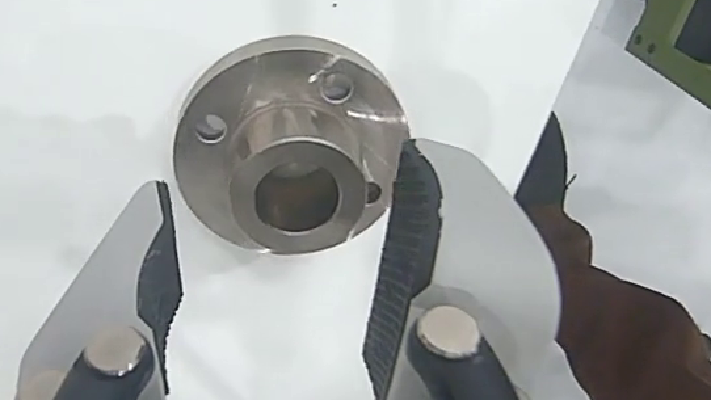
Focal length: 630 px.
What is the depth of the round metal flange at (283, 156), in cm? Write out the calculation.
Real size ≈ 4.8 cm
Opposite edges: (257, 249), (318, 40)
Size in the image = √((318 − 257)² + (249 − 40)²) = 218 px
Distance from the camera = focal length × real size ÷ size in the image = 630 × 4.8 ÷ 218 = 13.9 cm
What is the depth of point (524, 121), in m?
0.154
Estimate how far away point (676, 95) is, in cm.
84.5
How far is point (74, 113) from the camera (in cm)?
14.9
